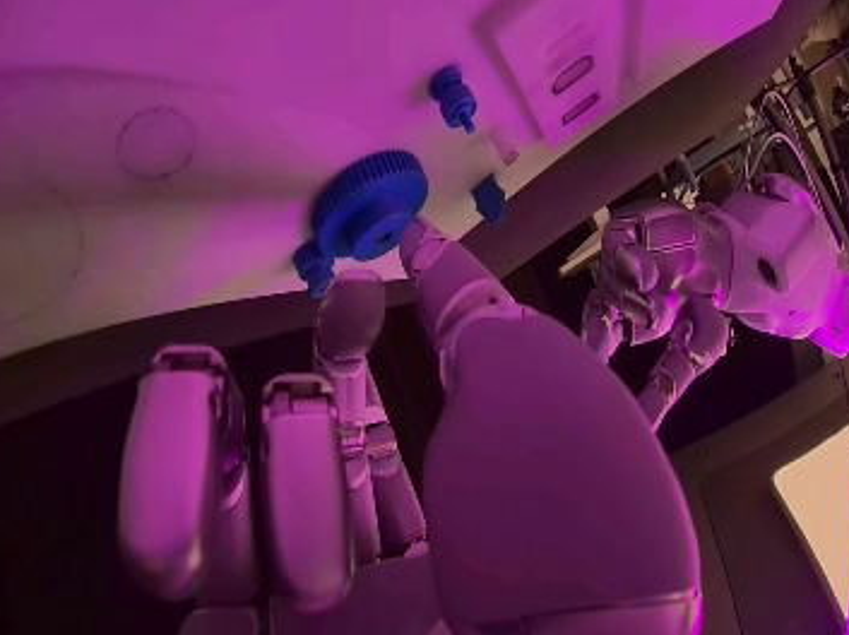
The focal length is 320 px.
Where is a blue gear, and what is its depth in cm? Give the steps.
Pixel: (369, 208)
Edge pixels: (324, 251), (415, 160)
Span in the image = √((415 − 324)² + (251 − 160)²) = 129 px
Real span ≈ 5.5 cm
Distance = focal length × real span ÷ span in the image = 320 × 5.5 ÷ 129 = 13.6 cm
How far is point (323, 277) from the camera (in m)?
0.160
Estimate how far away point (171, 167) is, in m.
0.070
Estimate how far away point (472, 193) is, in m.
0.208
